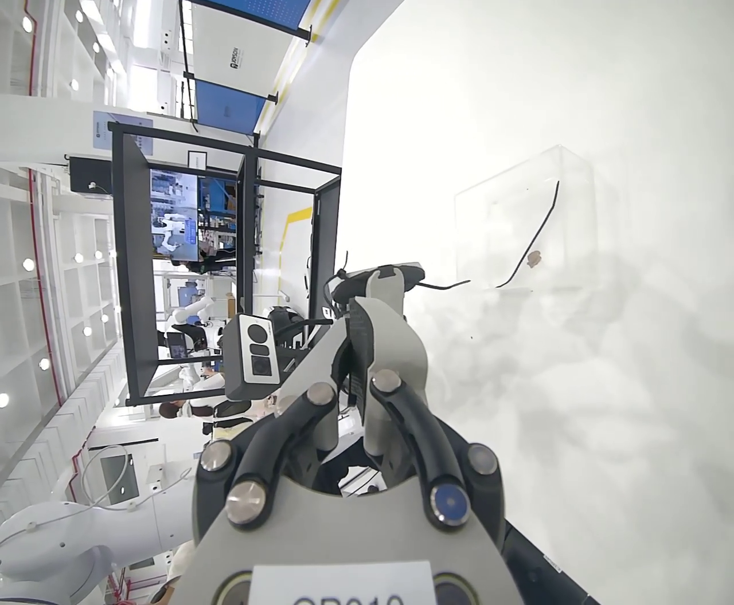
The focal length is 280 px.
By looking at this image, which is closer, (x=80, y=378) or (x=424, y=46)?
(x=424, y=46)

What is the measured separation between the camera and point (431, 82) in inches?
13.12

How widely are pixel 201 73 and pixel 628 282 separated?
4269mm

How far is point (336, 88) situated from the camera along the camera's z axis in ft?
6.484

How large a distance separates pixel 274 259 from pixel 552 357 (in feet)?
12.830

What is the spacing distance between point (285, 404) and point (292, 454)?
16 millimetres

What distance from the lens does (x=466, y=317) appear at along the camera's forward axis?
11.63 inches

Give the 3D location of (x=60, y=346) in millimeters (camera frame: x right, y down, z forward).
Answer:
(-3498, 563, 3073)

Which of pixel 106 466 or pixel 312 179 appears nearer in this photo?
pixel 312 179

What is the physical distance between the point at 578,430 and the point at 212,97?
182.43 inches

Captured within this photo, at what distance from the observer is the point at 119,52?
336.8 centimetres

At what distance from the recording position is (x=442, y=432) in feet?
0.234

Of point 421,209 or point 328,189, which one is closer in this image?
point 421,209

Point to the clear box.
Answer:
(488, 228)

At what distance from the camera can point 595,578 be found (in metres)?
0.176

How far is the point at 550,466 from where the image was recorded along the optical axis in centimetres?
21.5

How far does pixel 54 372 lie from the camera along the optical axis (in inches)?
117.22

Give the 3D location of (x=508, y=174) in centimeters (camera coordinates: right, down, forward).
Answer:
(14.2, -11.6, 24.9)
